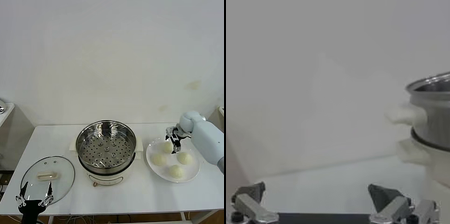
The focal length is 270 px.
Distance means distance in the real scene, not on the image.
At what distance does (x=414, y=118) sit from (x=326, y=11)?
0.449 meters

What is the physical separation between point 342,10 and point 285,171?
0.468m

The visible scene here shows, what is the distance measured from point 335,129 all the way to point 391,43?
0.883ft

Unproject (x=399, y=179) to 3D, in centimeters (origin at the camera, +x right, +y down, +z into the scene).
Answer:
(13.5, 15.1, 60.4)

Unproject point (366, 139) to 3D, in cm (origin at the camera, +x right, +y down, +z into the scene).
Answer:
(7.6, 7.6, 74.8)

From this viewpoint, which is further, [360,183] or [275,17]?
[275,17]

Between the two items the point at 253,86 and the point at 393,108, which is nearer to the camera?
the point at 393,108

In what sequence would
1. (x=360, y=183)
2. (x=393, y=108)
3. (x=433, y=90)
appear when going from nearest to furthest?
(x=393, y=108) → (x=433, y=90) → (x=360, y=183)

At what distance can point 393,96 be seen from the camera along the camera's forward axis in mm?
731

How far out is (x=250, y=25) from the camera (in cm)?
70.4

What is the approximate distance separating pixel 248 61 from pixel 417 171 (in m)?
0.516

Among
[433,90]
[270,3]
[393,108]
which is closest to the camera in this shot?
[393,108]

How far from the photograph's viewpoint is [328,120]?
0.740m

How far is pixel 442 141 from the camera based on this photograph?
0.348 m

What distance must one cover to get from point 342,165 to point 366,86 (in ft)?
0.736

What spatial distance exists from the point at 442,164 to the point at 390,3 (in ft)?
1.577

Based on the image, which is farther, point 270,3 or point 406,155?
point 270,3

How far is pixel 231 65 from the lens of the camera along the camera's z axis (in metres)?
0.718

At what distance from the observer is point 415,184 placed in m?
0.573

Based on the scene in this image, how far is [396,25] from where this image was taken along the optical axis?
70.6 cm

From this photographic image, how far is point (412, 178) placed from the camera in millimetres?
600

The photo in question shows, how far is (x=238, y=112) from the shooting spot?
2.414 feet

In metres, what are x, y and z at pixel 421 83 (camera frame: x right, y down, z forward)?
(0.139, -0.047, 0.470)
